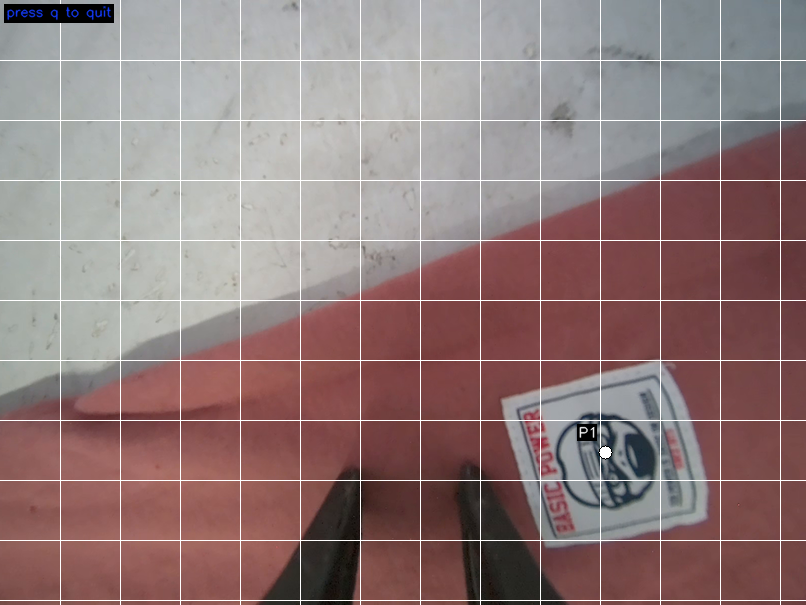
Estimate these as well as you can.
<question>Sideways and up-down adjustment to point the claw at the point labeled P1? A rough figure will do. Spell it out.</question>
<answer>right five centimetres; up two centimetres</answer>
